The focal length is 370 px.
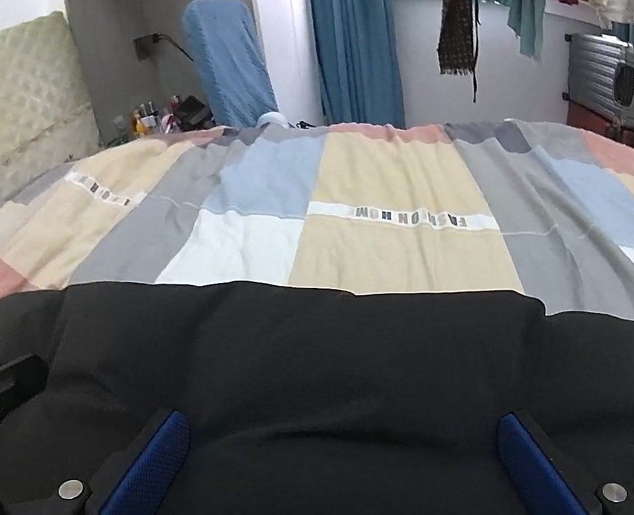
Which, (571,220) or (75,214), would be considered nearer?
(571,220)

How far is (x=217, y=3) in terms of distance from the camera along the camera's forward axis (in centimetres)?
79.8

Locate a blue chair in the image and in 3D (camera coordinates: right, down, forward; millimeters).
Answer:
[228, 66], at (-236, -510, 867)

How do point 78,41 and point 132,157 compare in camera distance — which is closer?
point 132,157

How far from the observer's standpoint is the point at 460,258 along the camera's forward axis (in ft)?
1.177

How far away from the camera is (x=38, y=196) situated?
513 mm

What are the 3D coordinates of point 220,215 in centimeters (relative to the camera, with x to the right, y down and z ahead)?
(-12.8, -5.8, 48.2)

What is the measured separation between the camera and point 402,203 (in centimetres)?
45.2

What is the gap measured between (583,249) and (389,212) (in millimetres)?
233

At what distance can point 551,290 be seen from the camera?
0.980 feet

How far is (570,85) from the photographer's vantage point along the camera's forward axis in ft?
4.828

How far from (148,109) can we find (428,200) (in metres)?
1.100

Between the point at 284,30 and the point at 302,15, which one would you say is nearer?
the point at 284,30

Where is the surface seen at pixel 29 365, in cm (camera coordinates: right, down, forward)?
(-13.2, 4.3, 12.5)

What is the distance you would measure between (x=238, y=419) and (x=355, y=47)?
187.9 cm

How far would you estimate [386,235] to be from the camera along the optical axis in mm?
408

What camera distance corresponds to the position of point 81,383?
124 mm

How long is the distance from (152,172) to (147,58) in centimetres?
81.4
